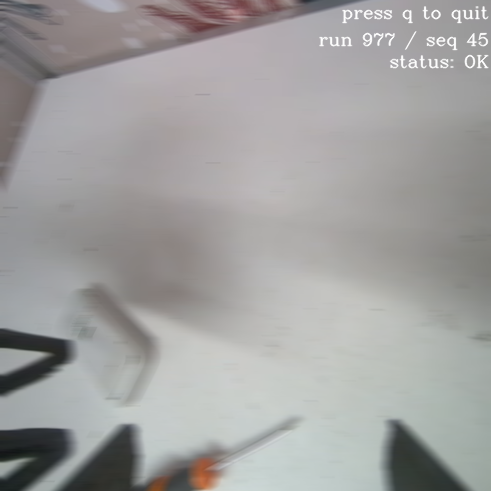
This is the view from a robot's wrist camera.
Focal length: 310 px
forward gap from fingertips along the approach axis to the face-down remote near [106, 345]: 17 centimetres
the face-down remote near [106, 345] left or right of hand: left
